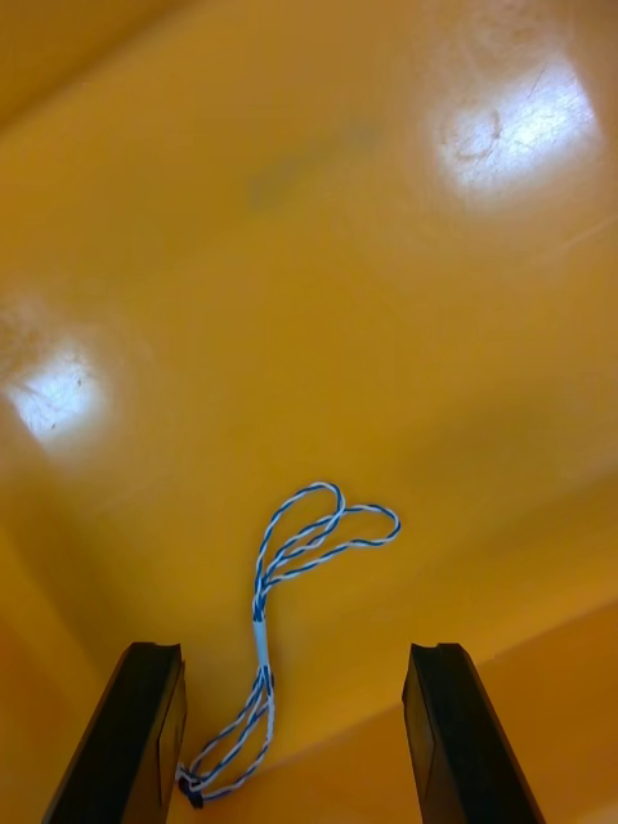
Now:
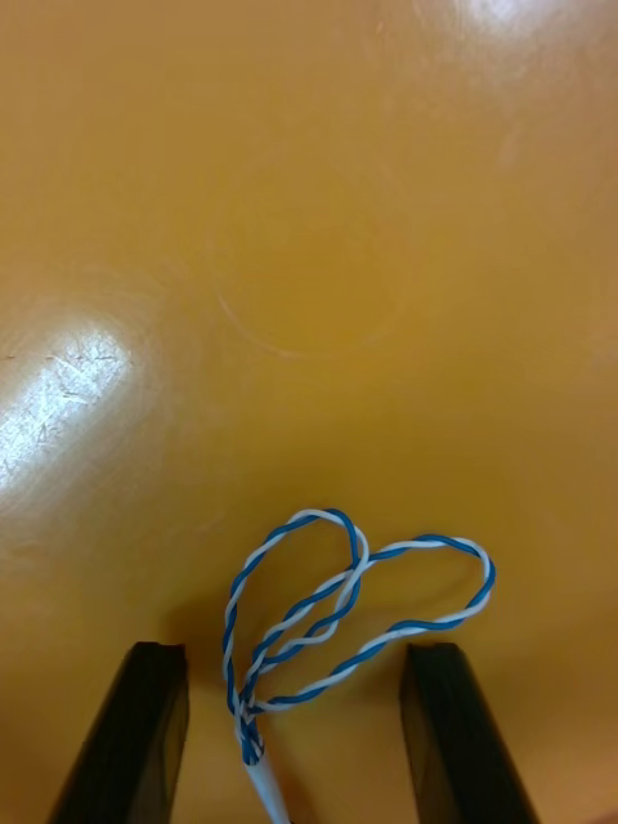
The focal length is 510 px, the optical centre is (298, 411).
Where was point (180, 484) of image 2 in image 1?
[262, 459]
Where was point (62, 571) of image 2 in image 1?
[186, 495]
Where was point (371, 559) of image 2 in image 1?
[345, 510]
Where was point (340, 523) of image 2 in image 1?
[334, 491]
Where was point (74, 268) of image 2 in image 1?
[241, 352]
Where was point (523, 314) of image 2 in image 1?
[427, 410]
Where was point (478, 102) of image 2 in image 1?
[421, 326]
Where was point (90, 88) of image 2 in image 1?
[271, 285]
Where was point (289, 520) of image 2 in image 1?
[309, 485]
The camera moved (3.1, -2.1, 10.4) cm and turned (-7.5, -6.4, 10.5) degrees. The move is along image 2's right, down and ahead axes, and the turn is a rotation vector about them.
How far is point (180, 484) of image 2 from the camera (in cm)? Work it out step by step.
Same point in image 1: (262, 459)
Lens distortion: small
With the camera's turn undone = (262, 459) rotated by (7.5, 6.4, -10.5) degrees = (322, 393)
Disparity in x = 322 - 180 = 142 px
Pixels from centre = 322 - 298 = 24 px
Depth = (focal length * move right - pixels from centre * move ahead) / disparity = (510 * 3.1 - 24 * 10.4) / 142 = (1581 - 249.6) / 142 = 1331.4 / 142 = 9.4 cm
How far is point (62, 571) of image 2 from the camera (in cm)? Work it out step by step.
Same point in image 1: (186, 495)
Lens distortion: small
With the camera's turn undone = (186, 495) rotated by (7.5, 6.4, -10.5) degrees = (256, 440)
Disparity in x = 256 - 62 = 194 px
Pixels from centre = 256 - 298 = -42 px
Depth = (focal length * move right - pixels from centre * move ahead) / disparity = (510 * 3.1 - (-42) * 10.4) / 194 = (1581 - (-436.8)) / 194 = 2017.8 / 194 = 10.4 cm
